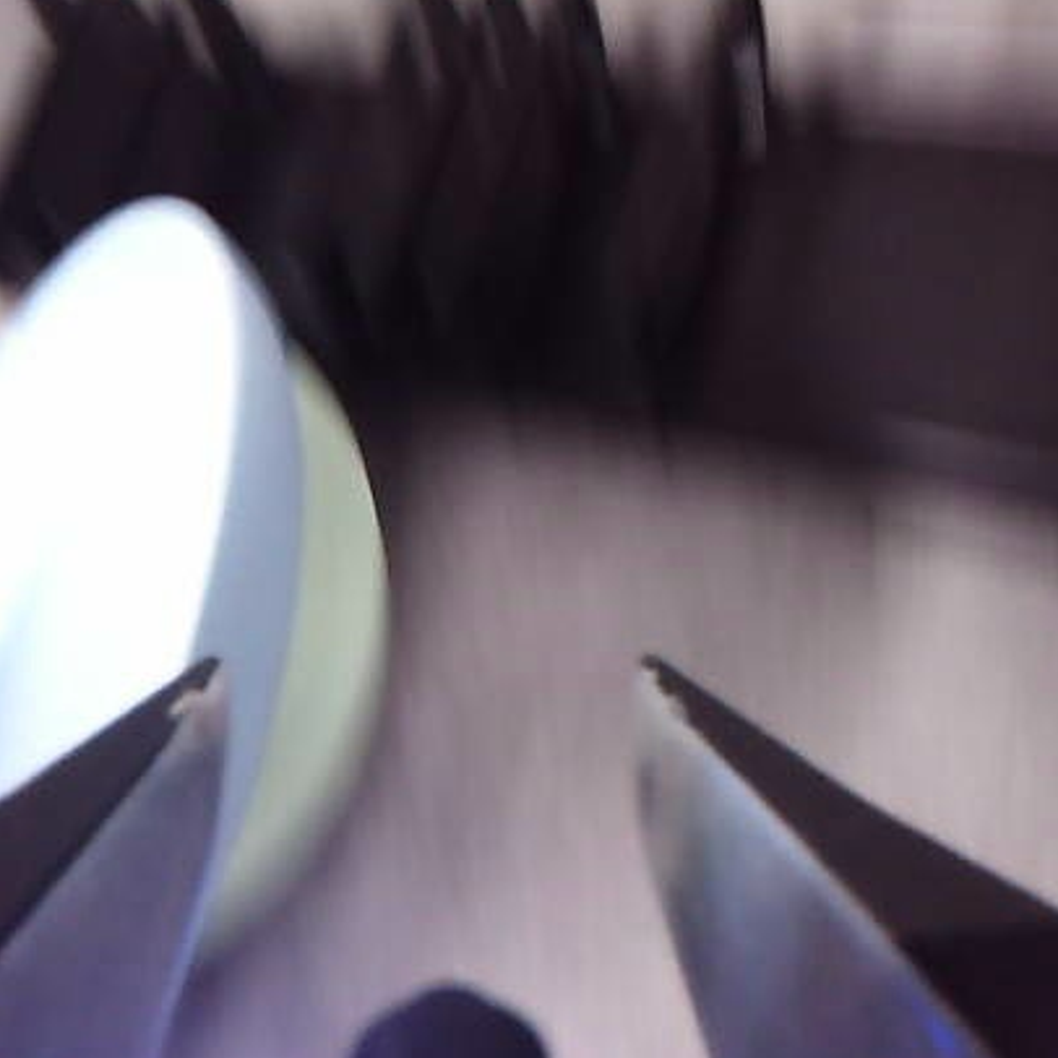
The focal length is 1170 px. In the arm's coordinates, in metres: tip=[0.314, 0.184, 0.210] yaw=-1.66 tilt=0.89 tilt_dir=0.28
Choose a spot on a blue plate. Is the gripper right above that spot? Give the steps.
Blue plate: at (76, 624)
Spot straight below the gripper: (746, 874)
Offset right in the picture ≈ -0.133 m
Offset up in the picture ≈ 0.049 m
Picture right, in the arm's axes = (cos(yaw), sin(yaw)) = (cos(-1.66), sin(-1.66)) = (-0.089, -0.996)
Picture up, in the arm's axes = (-sin(yaw), cos(yaw)) = (0.996, -0.089)
Move = offset right · picture right + offset up · picture up = -0.133 · (-0.089, -0.996) + 0.049 · (0.996, -0.089) = (0.061, 0.128) m
Target = tip + move = (0.314, 0.184) + (0.061, 0.128) = (0.375, 0.312) m
Distance to move = √(0.061² + 0.128²) = 0.142 m
Lined up (within 0.02 m)? 0.142 ≥ 0.02, so no
